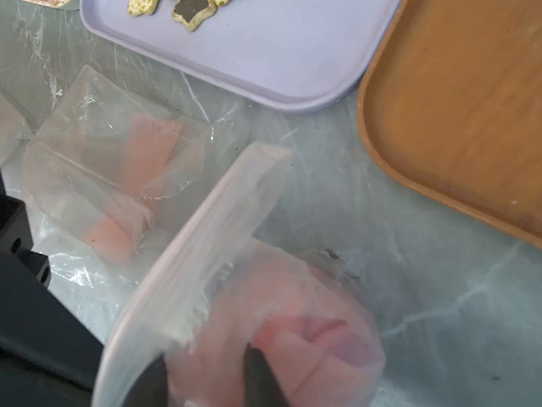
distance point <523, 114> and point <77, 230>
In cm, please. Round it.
25 cm
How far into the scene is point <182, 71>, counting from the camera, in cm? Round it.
21 cm
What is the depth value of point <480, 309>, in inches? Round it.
6 in
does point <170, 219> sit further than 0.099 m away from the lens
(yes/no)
yes
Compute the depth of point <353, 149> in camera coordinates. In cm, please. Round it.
18 cm
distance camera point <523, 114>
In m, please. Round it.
0.15 m
